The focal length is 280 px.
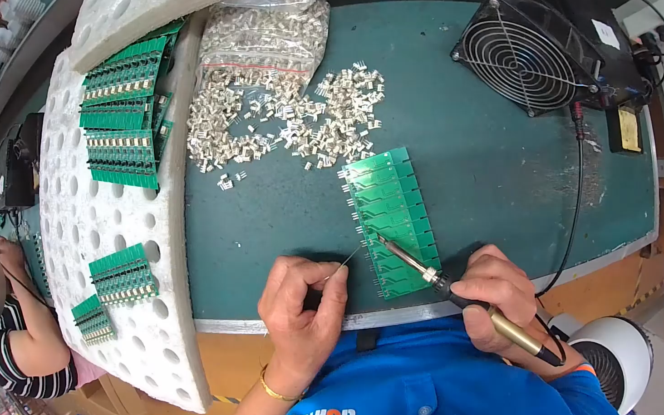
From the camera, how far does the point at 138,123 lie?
22.5 centimetres

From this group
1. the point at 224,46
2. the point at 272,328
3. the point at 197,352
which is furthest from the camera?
the point at 197,352

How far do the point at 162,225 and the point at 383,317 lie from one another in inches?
9.99

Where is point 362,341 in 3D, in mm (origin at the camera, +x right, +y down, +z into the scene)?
(37, 171, 324)

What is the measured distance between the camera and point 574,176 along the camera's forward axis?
24.4cm

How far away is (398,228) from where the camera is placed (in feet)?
0.855

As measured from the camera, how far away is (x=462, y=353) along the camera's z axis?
253mm

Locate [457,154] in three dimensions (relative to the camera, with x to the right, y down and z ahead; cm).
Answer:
(12.6, -5.3, 25.9)

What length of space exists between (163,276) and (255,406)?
0.183 m

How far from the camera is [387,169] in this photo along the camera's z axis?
25.6 centimetres

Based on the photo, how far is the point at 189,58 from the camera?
0.821 feet

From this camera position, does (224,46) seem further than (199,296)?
No

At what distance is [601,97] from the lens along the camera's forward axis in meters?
0.178

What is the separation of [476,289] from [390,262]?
0.096 m

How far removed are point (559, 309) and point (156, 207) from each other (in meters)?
1.615

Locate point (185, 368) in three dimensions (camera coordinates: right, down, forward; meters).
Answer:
(-0.189, 0.202, 0.273)

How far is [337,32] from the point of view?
25.8cm

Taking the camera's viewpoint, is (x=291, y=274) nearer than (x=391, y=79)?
Yes

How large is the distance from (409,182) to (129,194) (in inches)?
12.10

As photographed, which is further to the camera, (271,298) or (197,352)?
(197,352)

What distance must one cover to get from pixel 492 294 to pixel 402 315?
4.68 inches

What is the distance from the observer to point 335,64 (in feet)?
0.853

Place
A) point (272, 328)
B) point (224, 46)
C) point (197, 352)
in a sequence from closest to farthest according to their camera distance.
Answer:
1. point (272, 328)
2. point (224, 46)
3. point (197, 352)
